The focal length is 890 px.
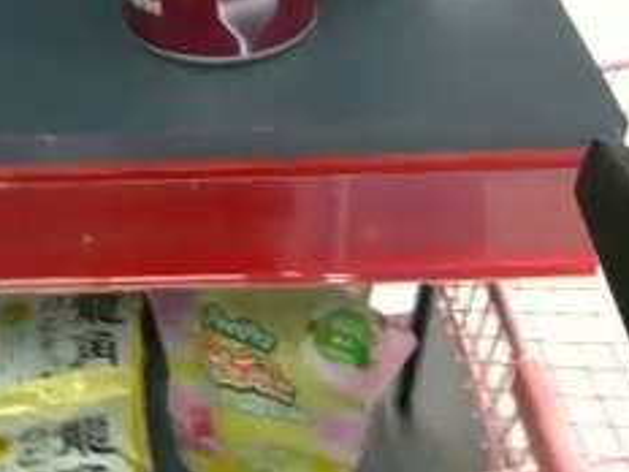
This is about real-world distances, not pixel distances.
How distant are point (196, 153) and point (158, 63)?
42 mm

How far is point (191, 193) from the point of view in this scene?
26.1 centimetres

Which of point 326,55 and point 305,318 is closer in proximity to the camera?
point 326,55

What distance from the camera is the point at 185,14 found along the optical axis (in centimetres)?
27.1

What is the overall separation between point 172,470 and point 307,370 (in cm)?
18.9

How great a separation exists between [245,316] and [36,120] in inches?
10.85

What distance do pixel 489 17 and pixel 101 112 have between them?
0.468 feet

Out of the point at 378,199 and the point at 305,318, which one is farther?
the point at 305,318

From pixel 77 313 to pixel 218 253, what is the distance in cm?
45.1

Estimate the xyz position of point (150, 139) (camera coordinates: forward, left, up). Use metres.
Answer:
(0.260, 0.049, 0.029)

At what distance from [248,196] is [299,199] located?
16mm

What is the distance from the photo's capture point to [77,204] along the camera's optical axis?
0.25 m

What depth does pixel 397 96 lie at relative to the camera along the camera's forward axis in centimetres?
28.5

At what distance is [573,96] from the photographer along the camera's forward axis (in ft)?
0.98

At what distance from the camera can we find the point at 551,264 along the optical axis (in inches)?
11.93

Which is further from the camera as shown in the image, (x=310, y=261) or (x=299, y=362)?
(x=299, y=362)

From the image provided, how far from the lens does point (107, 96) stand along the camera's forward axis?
27.1 cm

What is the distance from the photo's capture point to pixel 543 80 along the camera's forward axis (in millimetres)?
301

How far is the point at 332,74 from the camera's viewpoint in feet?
0.95

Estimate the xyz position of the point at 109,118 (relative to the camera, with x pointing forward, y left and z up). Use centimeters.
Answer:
(26.3, 6.2, 3.6)

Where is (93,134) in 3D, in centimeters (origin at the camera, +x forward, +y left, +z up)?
(25.7, 6.6, 3.0)
